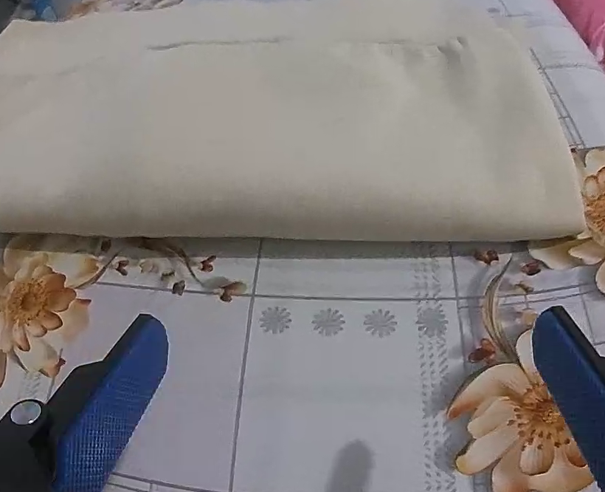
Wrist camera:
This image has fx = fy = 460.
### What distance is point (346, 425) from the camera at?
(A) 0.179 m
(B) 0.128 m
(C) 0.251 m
(A)

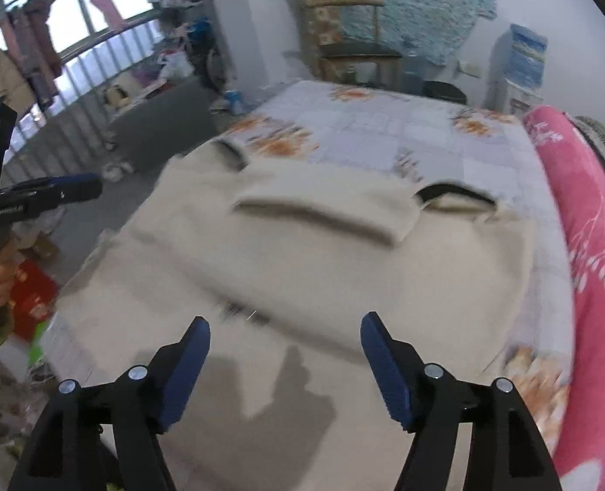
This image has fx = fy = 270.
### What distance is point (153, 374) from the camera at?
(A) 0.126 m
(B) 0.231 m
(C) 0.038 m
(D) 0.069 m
(D)

